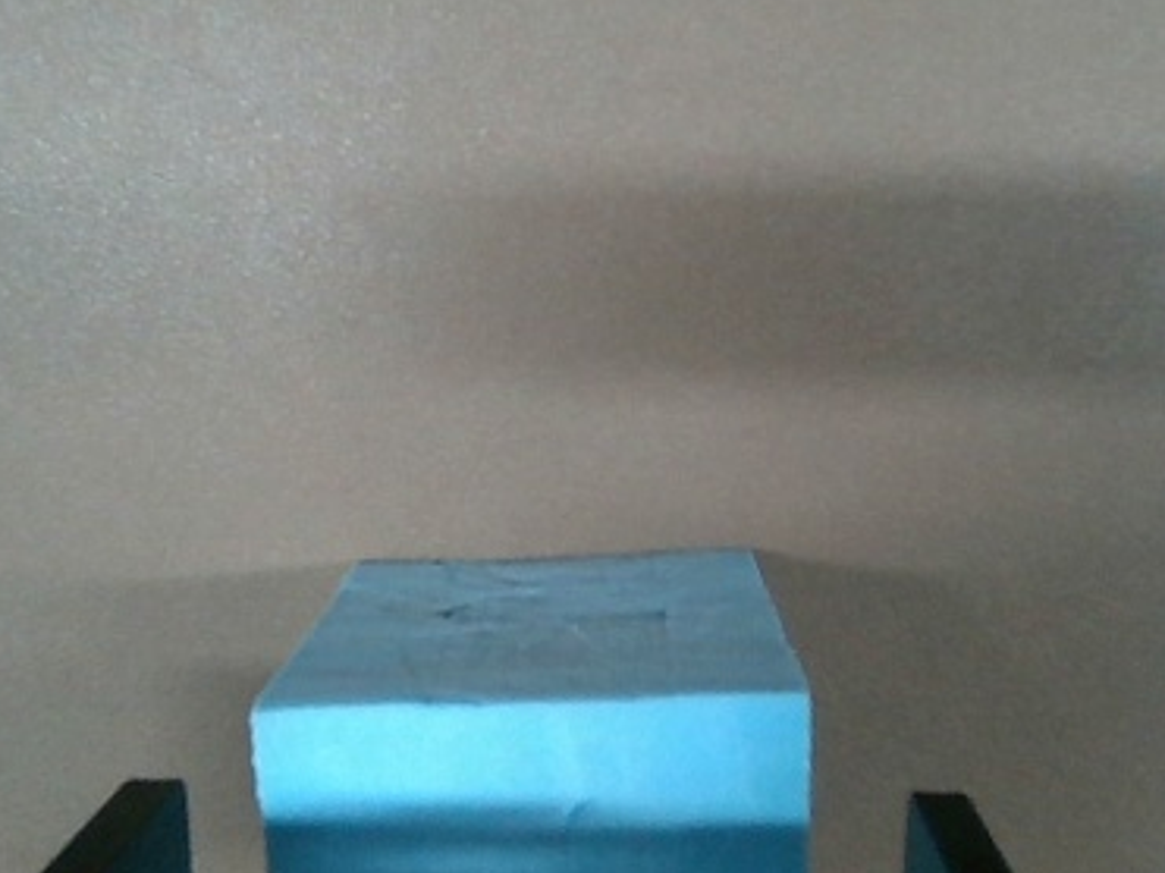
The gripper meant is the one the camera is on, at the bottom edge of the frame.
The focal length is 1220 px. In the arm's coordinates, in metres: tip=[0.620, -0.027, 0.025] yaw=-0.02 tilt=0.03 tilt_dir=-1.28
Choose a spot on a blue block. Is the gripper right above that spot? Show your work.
Blue block: pixel (535, 767)
Spot straight below the gripper: (548, 863)
Gap right in the image ≈ 0.000 m
Gap up in the image ≈ 0.026 m
Image right, in the arm's axes = (cos(yaw), sin(yaw)) = (cos(-0.02), sin(-0.02)) = (1.000, -0.020)
Image up, in the arm's axes = (-sin(yaw), cos(yaw)) = (0.020, 1.000)
Move = gap right × image right + gap up × image up = 0.000 × (1.000, -0.020) + 0.026 × (0.020, 1.000) = (0.001, 0.026) m
New position = tip + move = (0.620, -0.027) + (0.001, 0.026) = (0.621, -0.001) m
Length of the move = √(0.001² + 0.026²) = 0.026 m
Lined up (within 0.02 m)? 0.026 ≥ 0.02, so no
